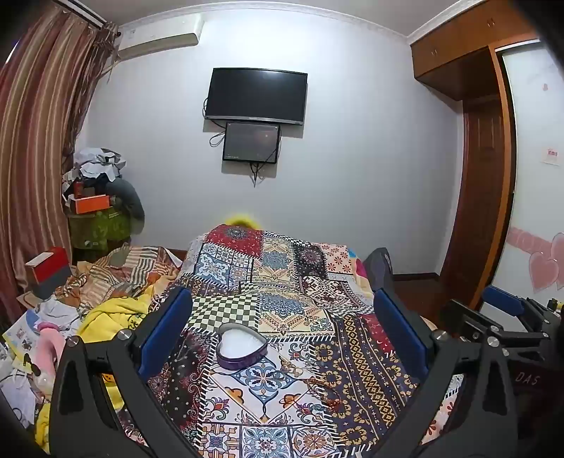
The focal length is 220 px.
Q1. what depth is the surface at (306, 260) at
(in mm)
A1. It's roughly 904 millimetres from the lens.

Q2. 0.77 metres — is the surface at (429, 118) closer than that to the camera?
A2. no

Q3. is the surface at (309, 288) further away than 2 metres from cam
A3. no

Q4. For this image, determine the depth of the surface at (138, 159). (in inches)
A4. Around 56.1 inches.

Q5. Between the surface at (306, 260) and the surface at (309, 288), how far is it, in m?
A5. I'd say 0.154 metres.

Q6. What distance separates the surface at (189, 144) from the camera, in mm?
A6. It's roughly 1454 millimetres from the lens.

